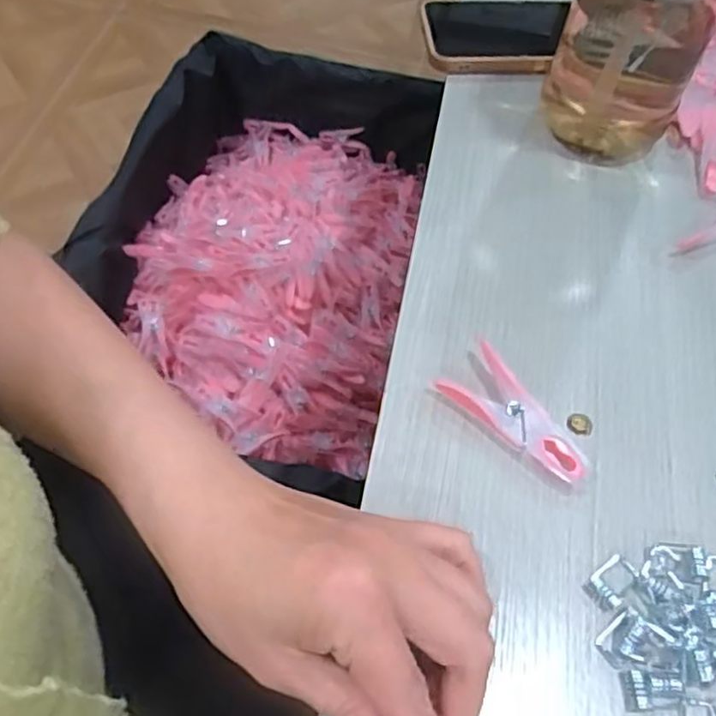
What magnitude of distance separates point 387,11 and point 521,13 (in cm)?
126.1

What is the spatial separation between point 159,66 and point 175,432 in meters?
1.511

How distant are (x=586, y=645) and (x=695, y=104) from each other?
0.356 m

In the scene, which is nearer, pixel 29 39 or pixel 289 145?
pixel 289 145

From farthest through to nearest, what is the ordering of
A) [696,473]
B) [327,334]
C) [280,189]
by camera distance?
[280,189]
[327,334]
[696,473]

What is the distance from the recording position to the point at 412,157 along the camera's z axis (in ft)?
3.524

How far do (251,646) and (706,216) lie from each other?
1.137ft

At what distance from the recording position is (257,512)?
252mm

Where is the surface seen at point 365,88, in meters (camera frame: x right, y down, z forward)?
(0.012, -0.405, 1.012)

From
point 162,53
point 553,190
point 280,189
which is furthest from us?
point 162,53

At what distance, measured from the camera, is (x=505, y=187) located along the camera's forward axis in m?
0.420

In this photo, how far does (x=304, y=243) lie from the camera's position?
811 mm

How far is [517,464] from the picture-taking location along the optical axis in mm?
312

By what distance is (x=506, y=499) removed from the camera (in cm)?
30.4

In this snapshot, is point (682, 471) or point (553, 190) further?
point (553, 190)

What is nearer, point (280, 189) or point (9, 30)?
point (280, 189)

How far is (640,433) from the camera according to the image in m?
0.326

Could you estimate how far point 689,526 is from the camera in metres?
0.299

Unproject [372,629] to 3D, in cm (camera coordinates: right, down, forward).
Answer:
(0.5, 8.7, 21.8)

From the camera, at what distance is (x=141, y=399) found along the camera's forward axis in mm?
295

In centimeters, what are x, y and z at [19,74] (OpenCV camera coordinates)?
(-82.6, -69.3, 164.9)

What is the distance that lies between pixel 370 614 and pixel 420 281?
198 millimetres

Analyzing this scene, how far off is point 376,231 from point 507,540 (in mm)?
720
